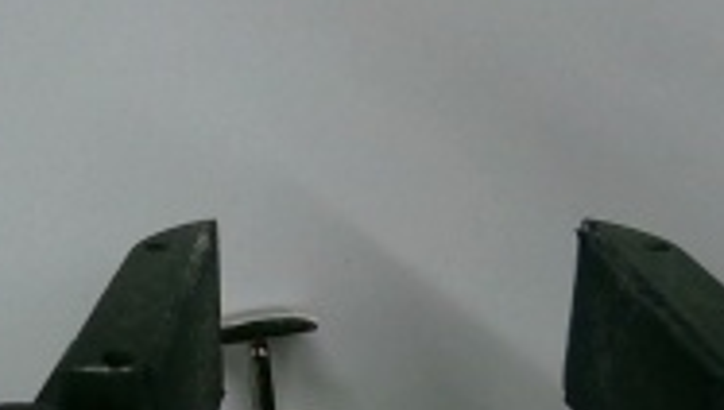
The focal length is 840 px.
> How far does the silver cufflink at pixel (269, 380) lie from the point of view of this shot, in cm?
It's about 12.2 cm away.
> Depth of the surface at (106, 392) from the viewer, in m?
0.068 m or so.
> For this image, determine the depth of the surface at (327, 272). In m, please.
The depth is 0.134 m.
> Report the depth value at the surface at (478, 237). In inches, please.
The surface at (478, 237) sits about 5.5 in away.
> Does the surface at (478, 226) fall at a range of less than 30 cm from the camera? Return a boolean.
True
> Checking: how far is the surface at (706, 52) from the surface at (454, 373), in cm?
About 7.7 cm.
